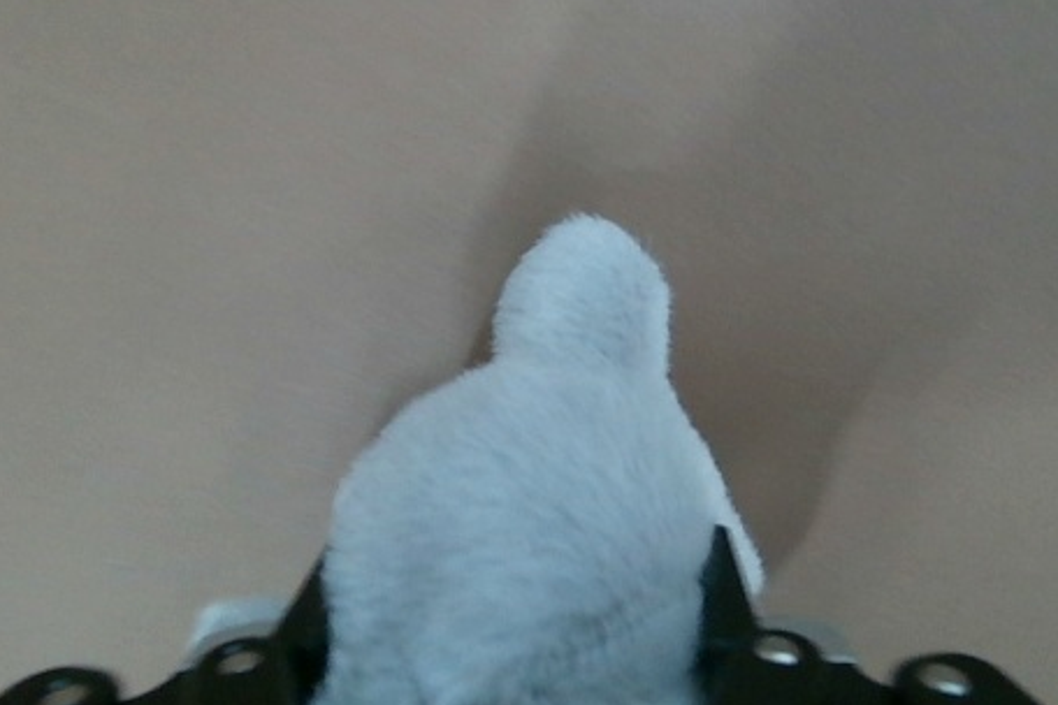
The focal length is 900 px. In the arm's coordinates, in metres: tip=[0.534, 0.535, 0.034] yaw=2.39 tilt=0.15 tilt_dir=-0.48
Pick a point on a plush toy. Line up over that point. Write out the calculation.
Plush toy: at (525, 525)
Where the gripper would land: (530, 566)
Error right in the image ≈ 0.007 m
Error up in the image ≈ 0.026 m
Image right, in the arm's axes = (cos(yaw), sin(yaw)) = (cos(2.39), sin(2.39)) = (-0.731, 0.683)
Image up, in the arm's axes = (-sin(yaw), cos(yaw)) = (-0.683, -0.731)
Move = error right × image right + error up × image up = 0.007 × (-0.731, 0.683) + 0.026 × (-0.683, -0.731) = (-0.023, -0.014) m
New position = tip + move = (0.534, 0.535) + (-0.023, -0.014) = (0.511, 0.521) m
Distance to move = √((-0.023)² + (-0.014)²) = 0.027 m
Lined up before the move (within 0.02 m)? 0.027 ≥ 0.02, so no
